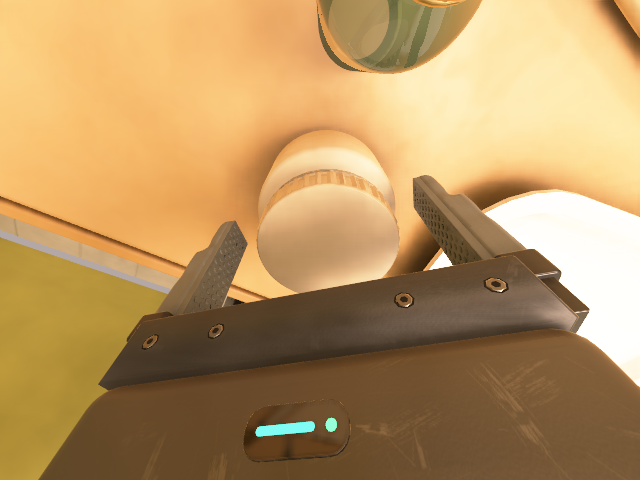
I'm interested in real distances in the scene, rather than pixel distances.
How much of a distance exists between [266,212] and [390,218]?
0.185ft

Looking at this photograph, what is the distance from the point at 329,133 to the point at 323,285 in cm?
9.2

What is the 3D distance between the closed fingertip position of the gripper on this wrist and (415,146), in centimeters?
8.3

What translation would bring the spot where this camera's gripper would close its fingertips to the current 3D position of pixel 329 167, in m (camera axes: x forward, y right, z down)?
(-0.033, 0.003, -0.019)

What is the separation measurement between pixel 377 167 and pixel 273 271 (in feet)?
0.258

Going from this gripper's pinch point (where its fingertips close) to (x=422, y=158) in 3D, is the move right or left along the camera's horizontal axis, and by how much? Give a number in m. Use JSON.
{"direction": "right", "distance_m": 0.072}

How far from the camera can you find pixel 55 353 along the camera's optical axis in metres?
1.128

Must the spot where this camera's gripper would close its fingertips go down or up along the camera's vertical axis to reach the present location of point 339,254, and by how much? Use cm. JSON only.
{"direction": "down", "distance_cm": 2.4}

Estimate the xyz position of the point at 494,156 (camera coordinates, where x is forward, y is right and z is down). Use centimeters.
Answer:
(17.1, 12.5, -6.0)

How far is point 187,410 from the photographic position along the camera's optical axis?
4.9 cm

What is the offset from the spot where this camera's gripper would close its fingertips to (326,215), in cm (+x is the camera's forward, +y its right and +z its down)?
(-4.4, 0.1, 0.6)

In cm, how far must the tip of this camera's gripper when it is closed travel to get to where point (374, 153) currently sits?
6.1

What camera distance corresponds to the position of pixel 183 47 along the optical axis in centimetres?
13.6

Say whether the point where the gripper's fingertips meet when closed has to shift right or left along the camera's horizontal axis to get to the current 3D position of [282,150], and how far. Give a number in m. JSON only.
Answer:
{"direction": "left", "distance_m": 0.027}

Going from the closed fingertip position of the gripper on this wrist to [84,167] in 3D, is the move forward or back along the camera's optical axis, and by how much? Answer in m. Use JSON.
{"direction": "forward", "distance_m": 0.025}

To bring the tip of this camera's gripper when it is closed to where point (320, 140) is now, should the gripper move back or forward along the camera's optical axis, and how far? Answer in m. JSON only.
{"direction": "back", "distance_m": 0.018}

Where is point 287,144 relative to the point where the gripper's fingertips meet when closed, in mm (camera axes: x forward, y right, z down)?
(15, -24, -50)

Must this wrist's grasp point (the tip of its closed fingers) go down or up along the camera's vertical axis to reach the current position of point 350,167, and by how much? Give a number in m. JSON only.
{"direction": "up", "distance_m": 0.020}

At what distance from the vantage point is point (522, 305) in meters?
0.050

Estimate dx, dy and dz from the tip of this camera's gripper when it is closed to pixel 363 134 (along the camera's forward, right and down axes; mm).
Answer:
(11, 28, -55)
